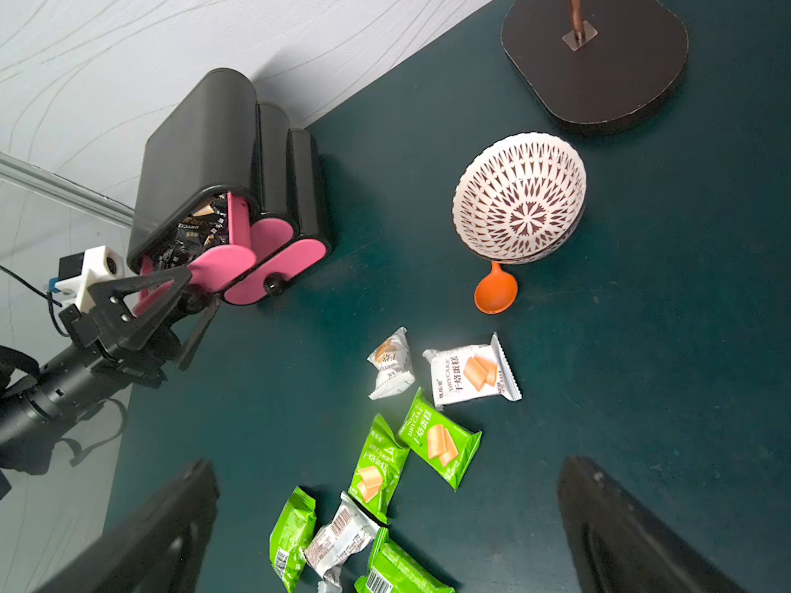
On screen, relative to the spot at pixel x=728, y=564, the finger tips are higher.
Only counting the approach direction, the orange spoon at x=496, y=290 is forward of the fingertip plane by 9.9 inches.
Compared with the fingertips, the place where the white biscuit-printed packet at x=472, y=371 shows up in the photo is higher.
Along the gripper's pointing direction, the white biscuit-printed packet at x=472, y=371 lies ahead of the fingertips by 8.1 inches.
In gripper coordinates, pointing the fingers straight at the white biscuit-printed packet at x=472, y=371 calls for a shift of 3.4 inches right and 5.4 inches down.
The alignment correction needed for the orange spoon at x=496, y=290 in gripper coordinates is 4.5 inches right and 3.2 inches down.
